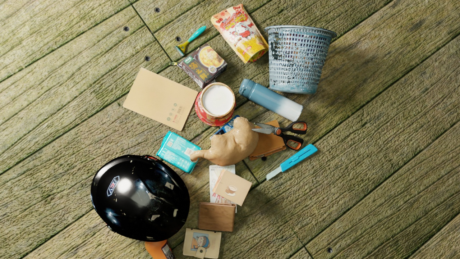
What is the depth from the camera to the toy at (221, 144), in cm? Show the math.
Edges: (191, 160), (247, 118)
Actual span across the line of sight ≈ 21.8 cm
Span in the image = √((247 - 191)² + (160 - 118)²) = 70 px
Focal length ≈ 330 px
Distance = focal length · actual span / span in the image = 330 · 21.8 / 70 = 102.8 cm
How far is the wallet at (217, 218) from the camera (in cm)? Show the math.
Edges: (198, 216), (234, 216)
Actual span across the line of sight ≈ 11.2 cm
Span in the image = 234 - 198 = 36 px
Distance = focal length · actual span / span in the image = 330 · 11.2 / 36 = 102.7 cm
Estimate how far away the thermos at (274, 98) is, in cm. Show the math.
Edges: (240, 84), (300, 115)
Actual span across the line of sight ≈ 22.4 cm
Span in the image = √((300 - 240)² + (115 - 84)²) = 68 px
Distance = focal length · actual span / span in the image = 330 · 22.4 / 68 = 108.7 cm
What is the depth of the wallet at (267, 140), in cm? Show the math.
Edges: (249, 157), (285, 145)
Actual span across the line of sight ≈ 12.8 cm
Span in the image = √((285 - 249)² + (157 - 145)²) = 38 px
Distance = focal length · actual span / span in the image = 330 · 12.8 / 38 = 111.2 cm
